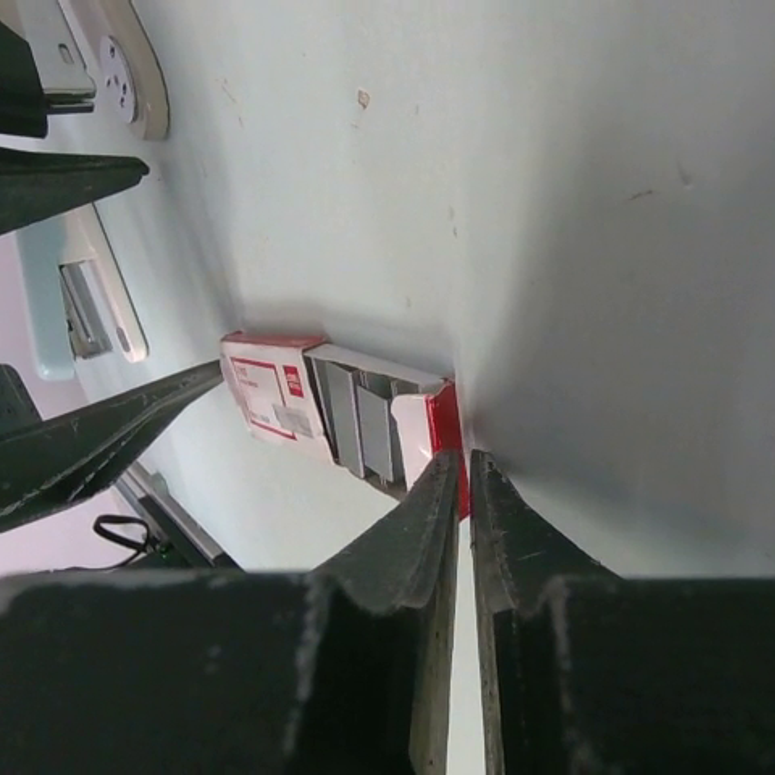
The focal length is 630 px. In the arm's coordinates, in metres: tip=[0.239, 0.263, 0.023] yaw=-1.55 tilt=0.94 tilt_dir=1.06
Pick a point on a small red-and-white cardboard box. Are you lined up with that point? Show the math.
Small red-and-white cardboard box: at (270, 370)
Going straight down, the gripper lands at: (478, 456)
Offset right in the picture ≈ -0.091 m
Offset up in the picture ≈ -0.005 m, after correcting for the viewing angle (in raw pixels, the point is above the landing spot)
Picture right, in the arm's axes = (cos(yaw), sin(yaw)) = (cos(-1.55), sin(-1.55)) = (0.021, -1.000)
Picture up, in the arm's axes = (-sin(yaw), cos(yaw)) = (1.000, 0.021)
Move = offset right * picture right + offset up * picture up = -0.091 * (0.021, -1.000) + (-0.005) * (1.000, 0.021) = (-0.007, 0.091) m
Target = tip + move = (0.239, 0.263) + (-0.007, 0.091) = (0.232, 0.354) m
Length of the move = sqrt((-0.007)^2 + 0.091^2) = 0.091 m
Lined up (within 0.02 m)? 0.091 >= 0.02, so no
